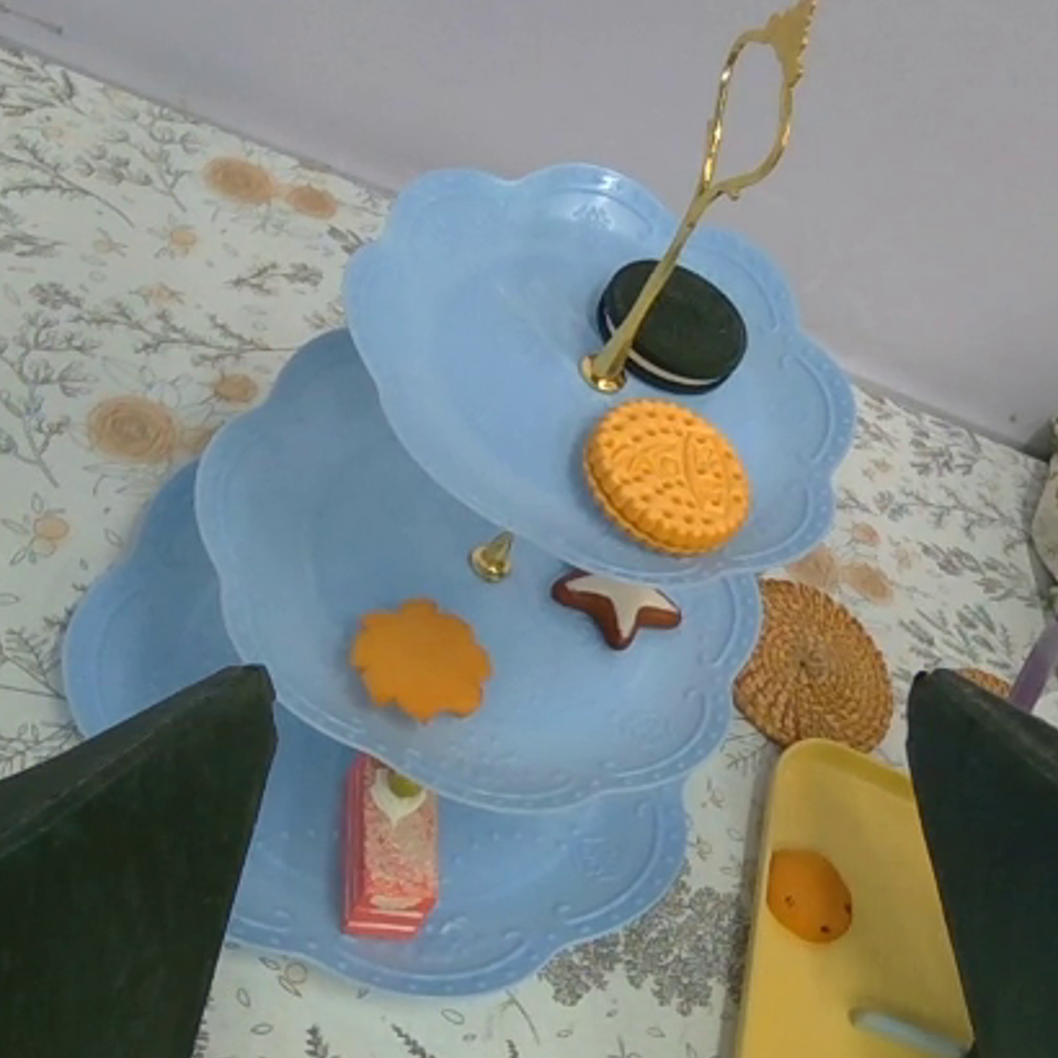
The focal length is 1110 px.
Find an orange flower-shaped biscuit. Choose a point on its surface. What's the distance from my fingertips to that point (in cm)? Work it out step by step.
Where the fingertips would meet: at (592, 694), depth ~ 14.9 cm
Orange flower-shaped biscuit: at (419, 659), depth ~ 34.6 cm
Forward = object depth - fingertip depth = 34.6 - 14.9 = 19.7 cm
Right of the fingertips ~ -5.7 cm
Down from the fingertips ~ 1.4 cm
Total distance = sqrt(forward**2 + right**2 + down**2) = sqrt(19.7**2 + (-5.7)**2 + 1.4**2) = 20.6 cm
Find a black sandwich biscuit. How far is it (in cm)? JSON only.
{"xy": [672, 326], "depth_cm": 33.3}
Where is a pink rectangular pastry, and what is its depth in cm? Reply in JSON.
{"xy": [385, 845], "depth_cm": 38.5}
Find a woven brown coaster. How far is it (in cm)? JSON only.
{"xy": [814, 664], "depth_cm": 57.9}
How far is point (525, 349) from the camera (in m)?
0.320
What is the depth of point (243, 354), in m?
0.548
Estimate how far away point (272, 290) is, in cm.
58.3
